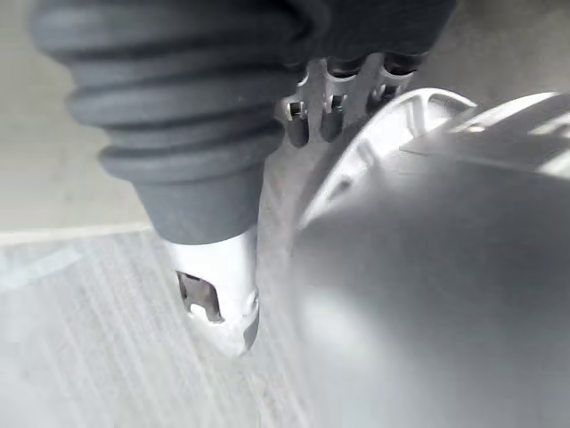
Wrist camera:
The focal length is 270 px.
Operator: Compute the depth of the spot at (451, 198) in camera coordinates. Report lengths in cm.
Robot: Its depth is about 8.3 centimeters.
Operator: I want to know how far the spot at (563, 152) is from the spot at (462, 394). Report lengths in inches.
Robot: That's roughly 2.8 inches.
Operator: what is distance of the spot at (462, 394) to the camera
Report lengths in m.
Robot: About 0.064 meters.
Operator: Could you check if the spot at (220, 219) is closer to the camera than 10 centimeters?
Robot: yes
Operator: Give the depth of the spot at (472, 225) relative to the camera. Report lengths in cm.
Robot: Close to 7.5 centimeters.
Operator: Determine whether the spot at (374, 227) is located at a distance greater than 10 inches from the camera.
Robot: no
